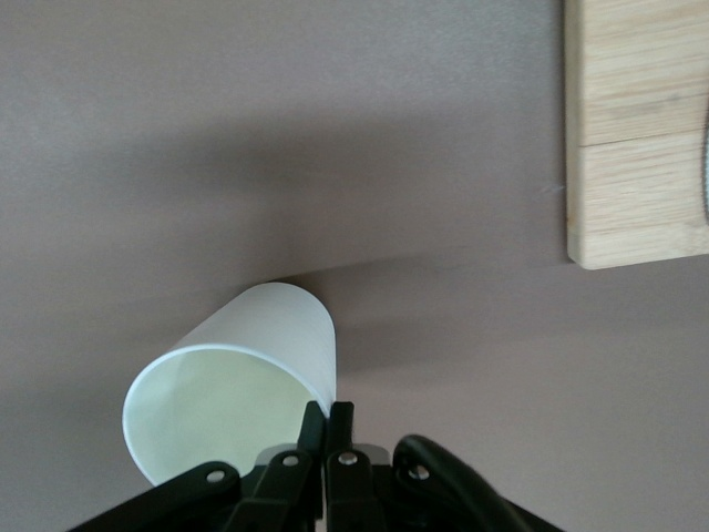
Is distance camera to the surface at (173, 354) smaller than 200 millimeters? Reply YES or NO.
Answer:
YES.
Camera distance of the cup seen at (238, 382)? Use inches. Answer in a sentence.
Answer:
The z-distance from the camera to the cup seen at (238, 382) is 7.9 inches.
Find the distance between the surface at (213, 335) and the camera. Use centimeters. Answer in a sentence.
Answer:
Seen from the camera, the surface at (213, 335) lies at a depth of 14.4 centimeters.
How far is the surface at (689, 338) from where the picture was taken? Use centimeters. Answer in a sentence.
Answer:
In this image, the depth of the surface at (689, 338) is roughly 21.5 centimeters.
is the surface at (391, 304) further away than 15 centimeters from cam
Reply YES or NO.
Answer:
YES.
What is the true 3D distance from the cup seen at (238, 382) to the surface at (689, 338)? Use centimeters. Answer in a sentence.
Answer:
Between the cup seen at (238, 382) and the surface at (689, 338), the distance is 22.5 centimeters.
